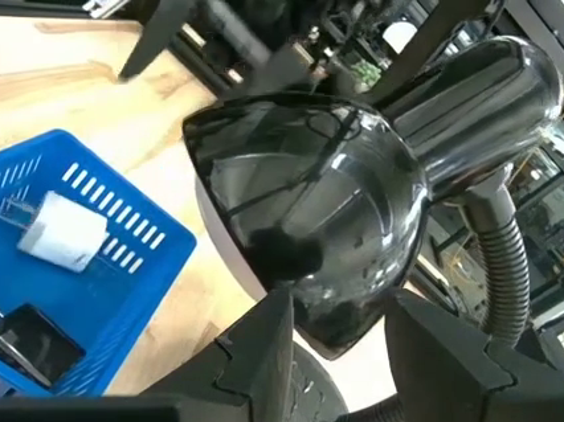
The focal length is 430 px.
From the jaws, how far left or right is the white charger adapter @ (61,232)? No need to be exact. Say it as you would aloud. sixteen centimetres to the left
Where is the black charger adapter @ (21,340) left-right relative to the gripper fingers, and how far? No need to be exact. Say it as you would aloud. sixteen centimetres to the left
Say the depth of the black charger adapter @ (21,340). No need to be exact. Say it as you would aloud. twenty-two centimetres
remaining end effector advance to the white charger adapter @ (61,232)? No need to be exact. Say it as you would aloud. fifteen centimetres
